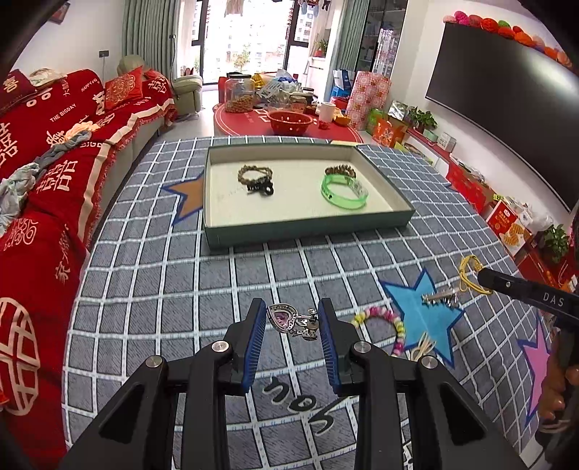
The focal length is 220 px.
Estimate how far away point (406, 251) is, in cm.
28.3
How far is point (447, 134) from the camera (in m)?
1.611
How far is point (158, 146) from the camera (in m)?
0.403
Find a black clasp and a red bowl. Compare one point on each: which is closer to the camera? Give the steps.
Black clasp: at (262, 185), depth ≈ 31.2 cm
Red bowl: at (286, 123), depth ≈ 71.8 cm
Depths: 31.2 < 71.8
Answer: black clasp
